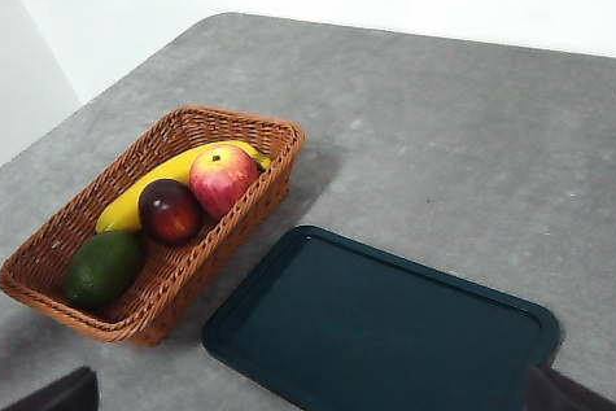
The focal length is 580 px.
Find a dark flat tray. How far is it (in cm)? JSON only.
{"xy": [379, 348], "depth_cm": 47.9}
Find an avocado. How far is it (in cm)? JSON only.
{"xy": [104, 265], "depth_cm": 55.5}
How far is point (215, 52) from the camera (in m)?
0.933
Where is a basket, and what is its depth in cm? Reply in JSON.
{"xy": [153, 320], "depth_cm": 49.2}
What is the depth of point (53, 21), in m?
1.317
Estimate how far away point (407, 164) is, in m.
0.641
